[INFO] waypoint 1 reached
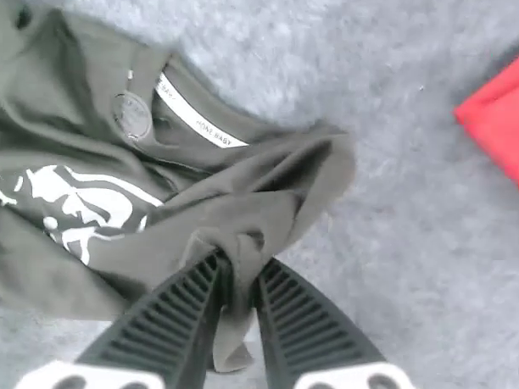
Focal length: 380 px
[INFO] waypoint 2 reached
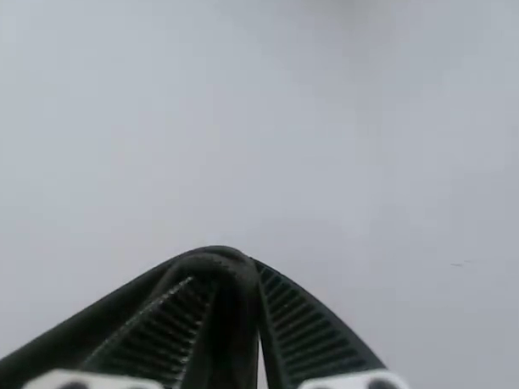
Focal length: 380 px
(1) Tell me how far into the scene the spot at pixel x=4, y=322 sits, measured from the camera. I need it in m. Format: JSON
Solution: {"answer_m": 0.464}
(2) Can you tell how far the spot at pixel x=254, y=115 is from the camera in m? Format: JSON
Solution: {"answer_m": 0.492}
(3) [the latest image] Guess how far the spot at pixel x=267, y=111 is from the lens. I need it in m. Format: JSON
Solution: {"answer_m": 0.497}
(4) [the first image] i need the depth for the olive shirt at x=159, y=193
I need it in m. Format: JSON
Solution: {"answer_m": 0.174}
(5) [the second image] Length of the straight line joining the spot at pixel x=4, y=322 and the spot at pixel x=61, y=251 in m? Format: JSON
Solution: {"answer_m": 0.125}
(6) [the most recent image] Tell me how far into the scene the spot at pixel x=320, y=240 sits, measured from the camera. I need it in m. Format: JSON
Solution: {"answer_m": 0.493}
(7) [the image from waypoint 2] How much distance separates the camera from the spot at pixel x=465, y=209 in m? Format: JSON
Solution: {"answer_m": 0.480}
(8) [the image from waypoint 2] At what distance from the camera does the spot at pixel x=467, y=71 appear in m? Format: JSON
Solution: {"answer_m": 0.491}
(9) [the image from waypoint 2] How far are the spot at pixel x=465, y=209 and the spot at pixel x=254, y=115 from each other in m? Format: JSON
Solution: {"answer_m": 0.294}
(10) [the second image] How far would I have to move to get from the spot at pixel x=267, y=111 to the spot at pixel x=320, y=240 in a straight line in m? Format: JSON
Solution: {"answer_m": 0.181}
